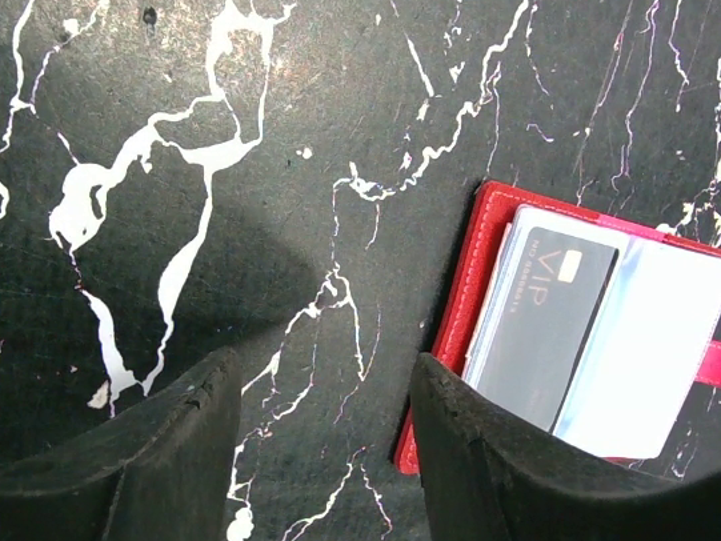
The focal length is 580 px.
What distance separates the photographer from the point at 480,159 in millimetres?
183

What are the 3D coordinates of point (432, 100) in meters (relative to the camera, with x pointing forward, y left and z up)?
(0.169, -0.020, 0.049)

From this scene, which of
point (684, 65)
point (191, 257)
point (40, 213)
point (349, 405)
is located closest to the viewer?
point (40, 213)

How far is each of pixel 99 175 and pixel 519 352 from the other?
0.145 m

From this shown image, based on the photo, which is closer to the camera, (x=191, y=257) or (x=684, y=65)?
(x=191, y=257)

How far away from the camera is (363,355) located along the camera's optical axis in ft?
0.596

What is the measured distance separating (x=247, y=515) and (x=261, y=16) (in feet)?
0.472

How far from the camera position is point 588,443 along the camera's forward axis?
0.241 metres

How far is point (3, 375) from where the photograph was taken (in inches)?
5.13

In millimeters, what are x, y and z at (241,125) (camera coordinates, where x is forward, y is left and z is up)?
(143, 30, 36)

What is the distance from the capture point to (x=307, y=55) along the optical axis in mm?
146

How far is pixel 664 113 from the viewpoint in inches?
8.68

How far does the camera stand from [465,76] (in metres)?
0.172

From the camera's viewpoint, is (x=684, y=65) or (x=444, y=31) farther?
(x=684, y=65)

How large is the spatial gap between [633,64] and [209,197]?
155 millimetres

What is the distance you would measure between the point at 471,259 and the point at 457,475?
0.335ft

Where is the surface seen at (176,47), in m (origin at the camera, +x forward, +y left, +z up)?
(0.131, 0.042, 0.051)

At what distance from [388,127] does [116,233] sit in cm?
7.8

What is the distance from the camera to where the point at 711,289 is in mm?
250

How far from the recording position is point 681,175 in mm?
236

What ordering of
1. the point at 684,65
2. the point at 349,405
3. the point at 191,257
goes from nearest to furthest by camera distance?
1. the point at 191,257
2. the point at 349,405
3. the point at 684,65

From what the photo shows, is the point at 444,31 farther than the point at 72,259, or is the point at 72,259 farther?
the point at 444,31
